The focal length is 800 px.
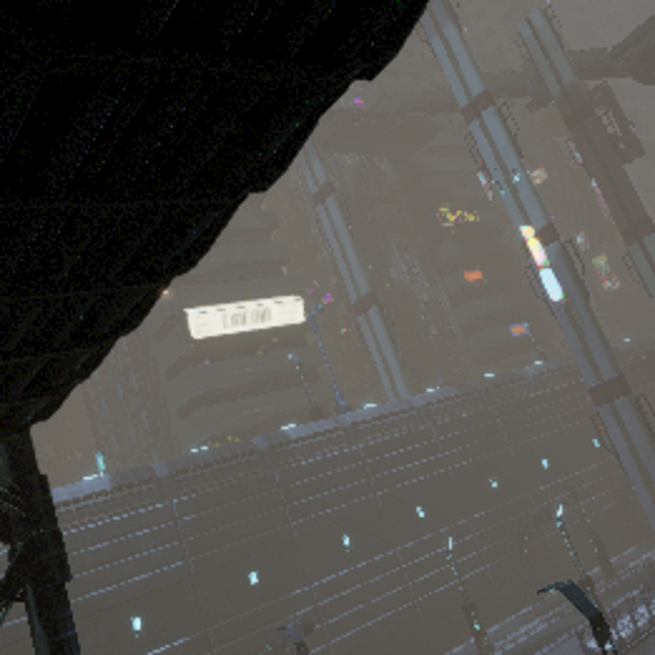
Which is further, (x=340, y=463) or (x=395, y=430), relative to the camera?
(x=395, y=430)

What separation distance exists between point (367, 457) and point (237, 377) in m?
14.7

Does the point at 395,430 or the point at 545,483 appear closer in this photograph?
the point at 395,430

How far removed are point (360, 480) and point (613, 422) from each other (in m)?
14.3

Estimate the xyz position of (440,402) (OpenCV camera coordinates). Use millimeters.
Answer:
(7500, 4678, 53008)

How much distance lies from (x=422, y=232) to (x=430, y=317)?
992 cm

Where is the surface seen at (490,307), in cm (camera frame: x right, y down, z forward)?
(1520, -216, 7383)

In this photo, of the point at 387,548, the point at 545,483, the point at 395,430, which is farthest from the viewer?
the point at 545,483

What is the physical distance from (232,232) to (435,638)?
33.8 meters

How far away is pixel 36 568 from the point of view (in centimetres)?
976

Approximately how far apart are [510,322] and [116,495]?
151ft

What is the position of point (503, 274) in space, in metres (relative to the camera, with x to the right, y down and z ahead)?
(17.07, -5.39, 76.75)

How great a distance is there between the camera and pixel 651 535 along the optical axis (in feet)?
193

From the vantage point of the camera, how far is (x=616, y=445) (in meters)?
42.6

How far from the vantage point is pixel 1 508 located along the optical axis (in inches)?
393

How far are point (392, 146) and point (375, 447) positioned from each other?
116 feet

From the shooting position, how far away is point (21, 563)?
382 inches

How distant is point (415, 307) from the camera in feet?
232

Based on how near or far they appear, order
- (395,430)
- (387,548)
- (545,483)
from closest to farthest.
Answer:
(387,548) < (395,430) < (545,483)

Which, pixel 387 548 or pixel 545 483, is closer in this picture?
pixel 387 548

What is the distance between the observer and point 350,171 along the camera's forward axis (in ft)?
244

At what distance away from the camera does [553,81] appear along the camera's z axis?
5450 cm

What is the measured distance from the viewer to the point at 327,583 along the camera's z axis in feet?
140
